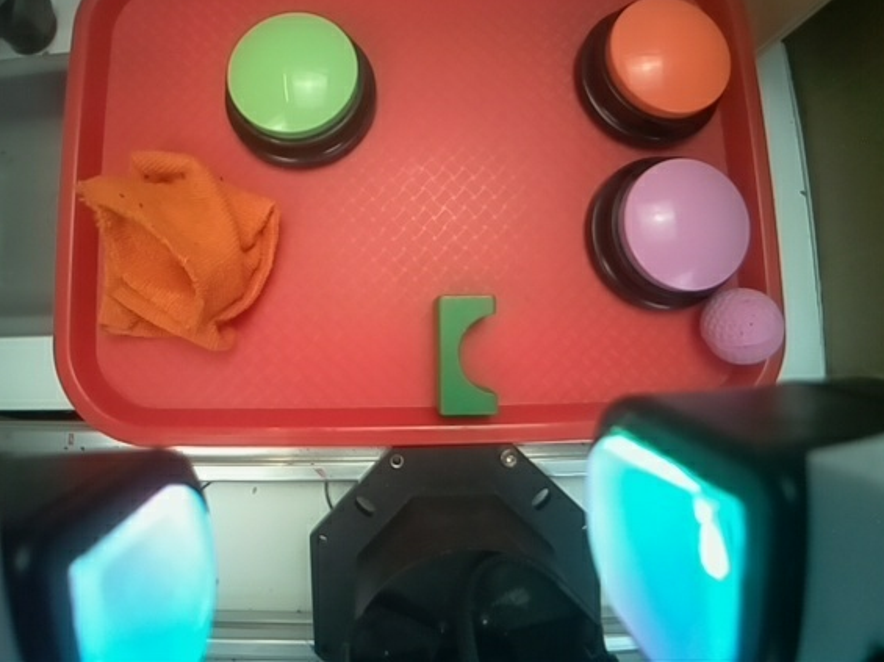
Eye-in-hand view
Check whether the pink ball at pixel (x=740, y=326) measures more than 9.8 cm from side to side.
Nope
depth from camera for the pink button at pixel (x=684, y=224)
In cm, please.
Roughly 26.2 cm
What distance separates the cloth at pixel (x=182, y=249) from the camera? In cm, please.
Roughly 27.0 cm
